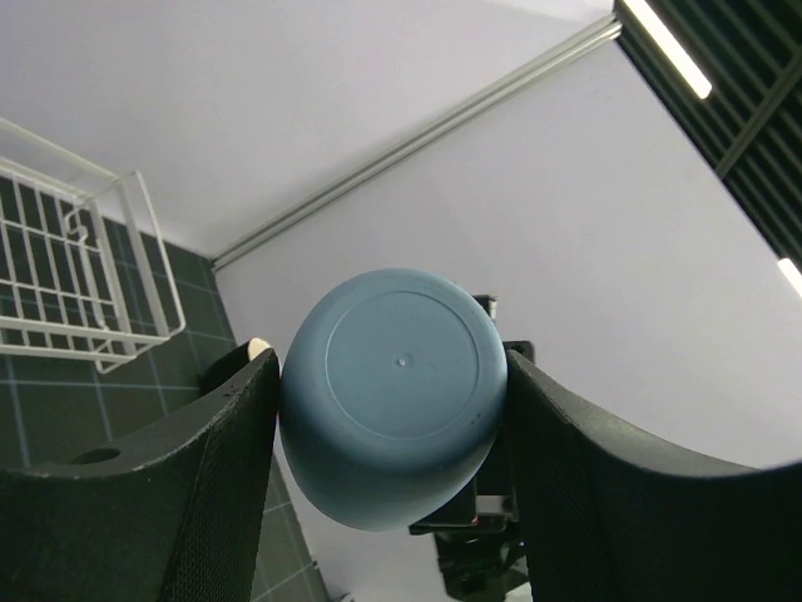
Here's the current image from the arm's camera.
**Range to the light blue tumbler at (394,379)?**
Around 4.6 in.

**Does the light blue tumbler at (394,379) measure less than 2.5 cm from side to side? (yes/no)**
No.

